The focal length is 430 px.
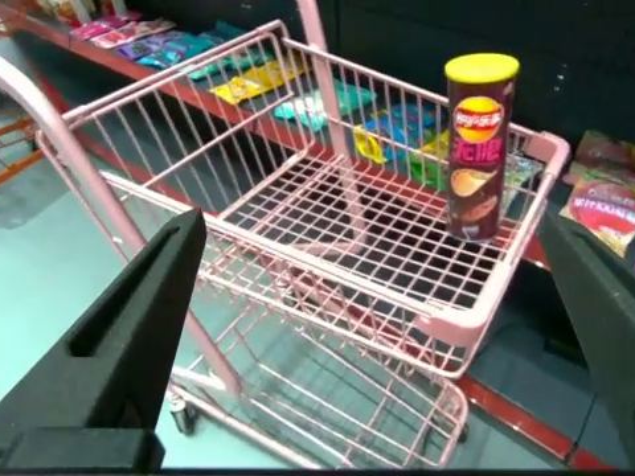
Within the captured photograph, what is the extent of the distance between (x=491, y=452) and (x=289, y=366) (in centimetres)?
49.7

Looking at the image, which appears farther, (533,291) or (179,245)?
(533,291)

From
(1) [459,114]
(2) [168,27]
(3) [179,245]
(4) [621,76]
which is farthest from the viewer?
(2) [168,27]

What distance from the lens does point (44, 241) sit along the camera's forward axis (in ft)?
5.17

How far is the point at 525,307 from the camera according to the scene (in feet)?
3.39

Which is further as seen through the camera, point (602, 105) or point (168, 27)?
point (168, 27)

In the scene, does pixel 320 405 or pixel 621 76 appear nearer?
pixel 621 76

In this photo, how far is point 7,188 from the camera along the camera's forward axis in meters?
1.80

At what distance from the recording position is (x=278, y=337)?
1.11 m

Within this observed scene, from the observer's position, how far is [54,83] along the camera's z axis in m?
2.04

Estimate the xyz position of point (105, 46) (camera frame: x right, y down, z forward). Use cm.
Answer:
(-58.8, -53.3, 125.9)

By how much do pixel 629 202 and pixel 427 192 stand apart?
0.32m

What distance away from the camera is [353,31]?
1.03 m

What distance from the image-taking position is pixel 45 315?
1.34m

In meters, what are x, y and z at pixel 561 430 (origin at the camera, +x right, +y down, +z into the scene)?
(0.495, 0.390, 0.839)

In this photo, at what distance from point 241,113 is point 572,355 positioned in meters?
0.91

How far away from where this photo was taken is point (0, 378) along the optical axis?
119.6 centimetres

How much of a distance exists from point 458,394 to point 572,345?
0.936ft

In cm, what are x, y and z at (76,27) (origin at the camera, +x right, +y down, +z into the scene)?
(-77.2, -68.0, 146.1)

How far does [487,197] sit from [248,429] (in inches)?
28.53

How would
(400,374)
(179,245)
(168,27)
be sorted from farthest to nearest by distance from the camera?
(168,27), (400,374), (179,245)

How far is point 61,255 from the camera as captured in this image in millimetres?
1517

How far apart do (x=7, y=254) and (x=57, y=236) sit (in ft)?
0.52
